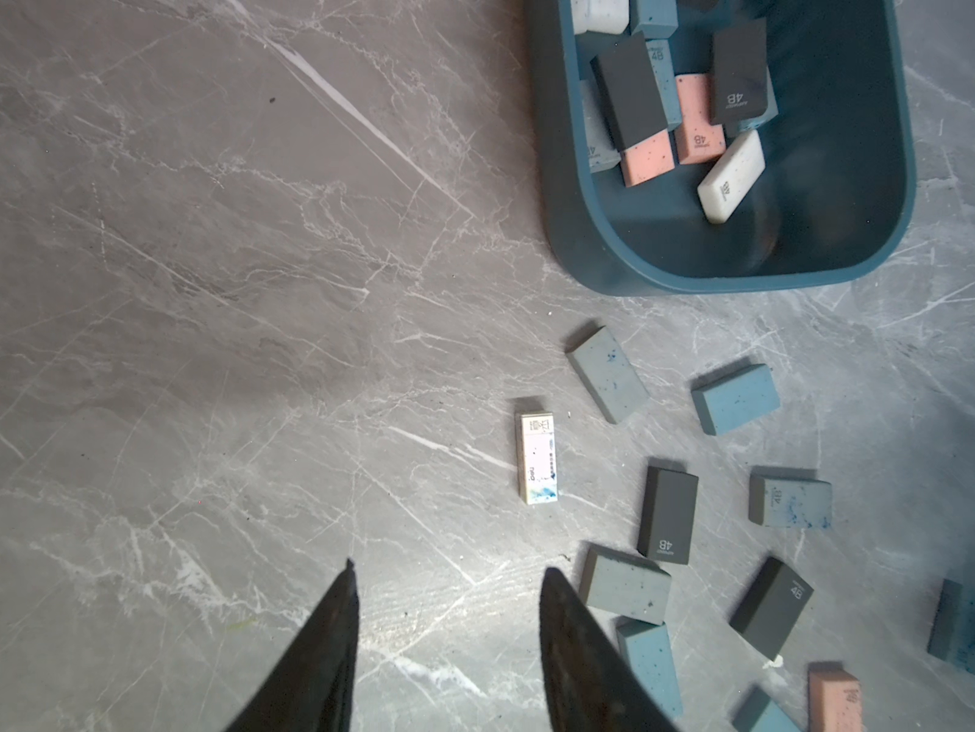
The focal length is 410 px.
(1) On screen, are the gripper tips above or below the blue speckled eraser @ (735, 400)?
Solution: below
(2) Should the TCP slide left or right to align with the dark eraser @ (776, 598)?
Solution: right
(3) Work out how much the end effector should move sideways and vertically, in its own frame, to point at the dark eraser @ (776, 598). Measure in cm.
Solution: right 18.0cm, down 12.5cm
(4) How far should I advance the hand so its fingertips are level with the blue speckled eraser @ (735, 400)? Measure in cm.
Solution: 13.2cm
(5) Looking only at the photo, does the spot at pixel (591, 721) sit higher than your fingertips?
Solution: no
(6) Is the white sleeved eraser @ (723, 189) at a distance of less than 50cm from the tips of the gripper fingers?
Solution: yes
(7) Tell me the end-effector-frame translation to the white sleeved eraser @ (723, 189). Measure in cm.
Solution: right 14.8cm, up 6.5cm, forward 17.6cm
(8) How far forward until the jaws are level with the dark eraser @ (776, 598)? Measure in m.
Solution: 0.084m
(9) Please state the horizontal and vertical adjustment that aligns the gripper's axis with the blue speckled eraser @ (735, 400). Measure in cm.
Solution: right 15.8cm, down 3.4cm
